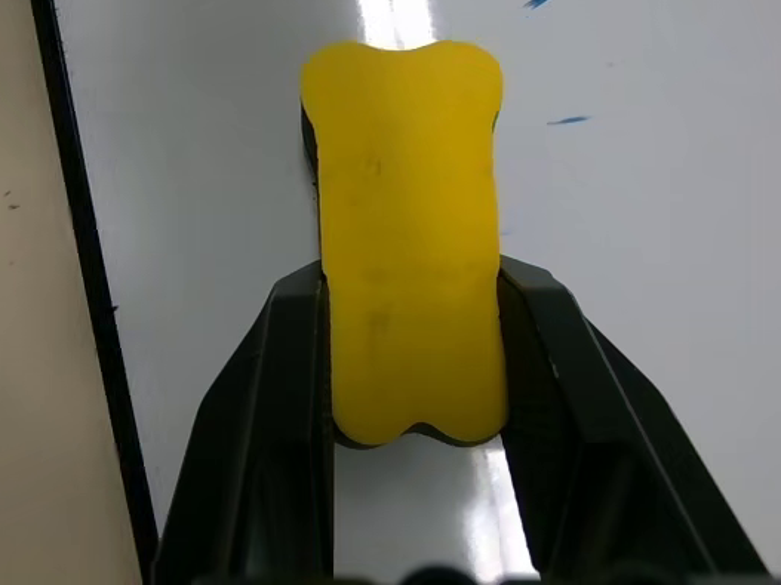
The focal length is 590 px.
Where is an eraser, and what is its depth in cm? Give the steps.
Pixel: (405, 259)
Opposite edges: (401, 51), (406, 432)
Span in pixels = sqrt((406 - 401)^2 + (432 - 51)^2) = 381 px
True span: about 6.1 cm
Distance = focal length * true span / span in pixels = 590 * 6.1 / 381 = 9.4 cm
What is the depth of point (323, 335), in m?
0.076
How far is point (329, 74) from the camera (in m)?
0.098
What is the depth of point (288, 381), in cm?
6.7
